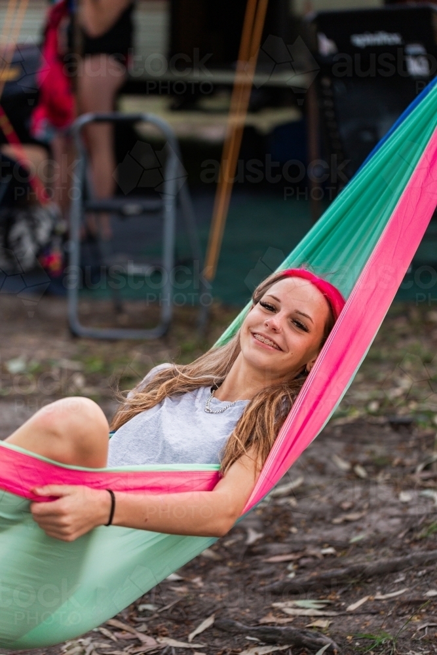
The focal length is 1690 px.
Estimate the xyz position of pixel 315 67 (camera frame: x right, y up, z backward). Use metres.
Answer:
(0.44, 1.18, -7.67)

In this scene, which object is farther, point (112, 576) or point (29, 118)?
point (29, 118)

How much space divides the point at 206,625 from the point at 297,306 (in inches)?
34.1

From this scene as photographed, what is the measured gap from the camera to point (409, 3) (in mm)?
7320

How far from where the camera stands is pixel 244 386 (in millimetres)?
3697

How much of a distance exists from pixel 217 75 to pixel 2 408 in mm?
8378

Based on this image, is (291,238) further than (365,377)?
Yes

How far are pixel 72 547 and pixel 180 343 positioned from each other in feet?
16.5

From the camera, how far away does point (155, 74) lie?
49.2 feet

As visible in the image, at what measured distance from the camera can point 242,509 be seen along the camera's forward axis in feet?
10.5

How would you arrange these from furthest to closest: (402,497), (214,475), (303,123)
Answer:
(303,123), (402,497), (214,475)

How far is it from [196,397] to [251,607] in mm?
646

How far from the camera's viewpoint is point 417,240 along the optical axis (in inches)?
150

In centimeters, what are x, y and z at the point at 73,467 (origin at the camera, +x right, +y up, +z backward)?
(-25, -24, -293)

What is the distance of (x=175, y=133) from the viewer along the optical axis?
17.0 m

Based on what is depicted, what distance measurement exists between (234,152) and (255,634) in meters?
9.28

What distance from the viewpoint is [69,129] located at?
9.84 m

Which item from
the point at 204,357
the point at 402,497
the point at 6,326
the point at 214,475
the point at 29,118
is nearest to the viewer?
the point at 214,475

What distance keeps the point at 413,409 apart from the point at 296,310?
2.94 meters

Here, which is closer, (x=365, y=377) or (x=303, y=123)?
(x=365, y=377)

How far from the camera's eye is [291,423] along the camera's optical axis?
3.34 m

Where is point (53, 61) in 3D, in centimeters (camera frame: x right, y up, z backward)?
(-94, 151, -961)

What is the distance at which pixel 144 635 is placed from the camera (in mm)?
3980
